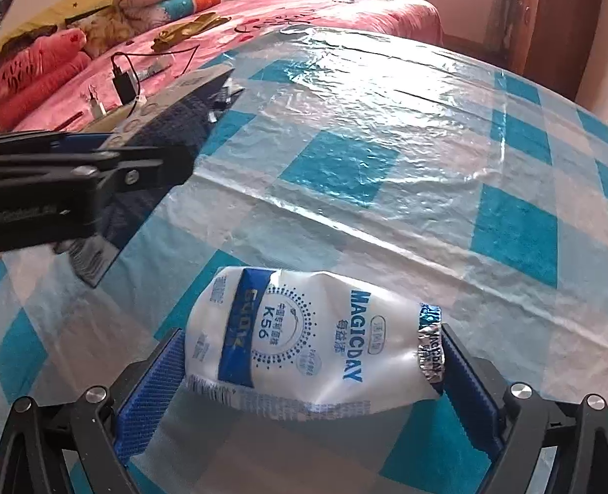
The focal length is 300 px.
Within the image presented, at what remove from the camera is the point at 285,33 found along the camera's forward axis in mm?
331

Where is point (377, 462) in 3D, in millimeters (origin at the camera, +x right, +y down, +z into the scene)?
(26, 80, 89)

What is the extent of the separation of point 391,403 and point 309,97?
8.86 inches

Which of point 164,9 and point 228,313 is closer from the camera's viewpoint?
point 228,313

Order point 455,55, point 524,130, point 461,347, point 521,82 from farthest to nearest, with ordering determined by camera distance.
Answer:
point 455,55, point 521,82, point 524,130, point 461,347

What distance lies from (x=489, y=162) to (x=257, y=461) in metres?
0.213

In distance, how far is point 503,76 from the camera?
9.94 inches

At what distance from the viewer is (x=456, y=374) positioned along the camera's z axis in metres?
0.083

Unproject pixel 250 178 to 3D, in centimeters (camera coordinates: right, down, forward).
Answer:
(-3.2, -4.1, 17.7)

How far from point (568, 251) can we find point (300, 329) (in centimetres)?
16.0

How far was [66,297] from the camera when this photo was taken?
14.0 cm

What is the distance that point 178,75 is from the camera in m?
0.613

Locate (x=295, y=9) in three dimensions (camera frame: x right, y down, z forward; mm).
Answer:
(-39, -919, 913)

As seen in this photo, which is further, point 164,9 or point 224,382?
point 164,9

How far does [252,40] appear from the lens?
31.9 centimetres

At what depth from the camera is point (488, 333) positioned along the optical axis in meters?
0.111

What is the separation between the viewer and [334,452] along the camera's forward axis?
9.3cm

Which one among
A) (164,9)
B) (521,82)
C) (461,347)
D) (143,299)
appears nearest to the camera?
(461,347)

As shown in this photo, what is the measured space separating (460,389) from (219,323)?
3.29 inches

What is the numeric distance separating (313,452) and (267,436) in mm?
18

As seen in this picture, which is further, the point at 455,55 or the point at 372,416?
the point at 455,55

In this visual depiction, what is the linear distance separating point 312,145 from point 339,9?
1044 mm

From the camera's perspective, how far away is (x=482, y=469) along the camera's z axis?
0.079m
